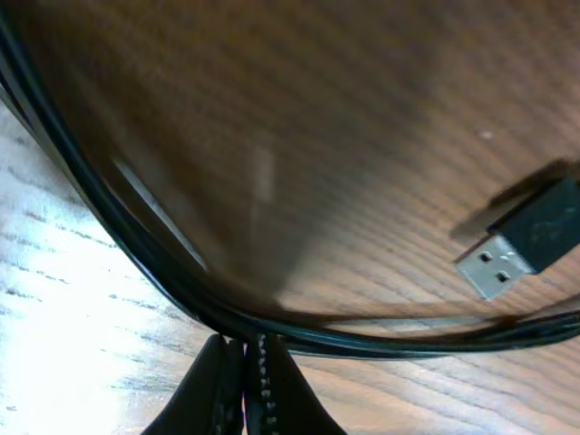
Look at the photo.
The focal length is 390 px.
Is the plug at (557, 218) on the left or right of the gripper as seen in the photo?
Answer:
Right for the plug at (557, 218).
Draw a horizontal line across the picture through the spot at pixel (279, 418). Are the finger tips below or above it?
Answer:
The finger tips appear above the spot at pixel (279, 418) in the picture.
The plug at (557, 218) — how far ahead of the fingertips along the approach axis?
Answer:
It's 1.3 cm.
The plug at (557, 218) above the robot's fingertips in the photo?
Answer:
Yes.
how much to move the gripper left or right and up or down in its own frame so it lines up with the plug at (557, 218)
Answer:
Shift 7.6 cm right and 3.1 cm up.
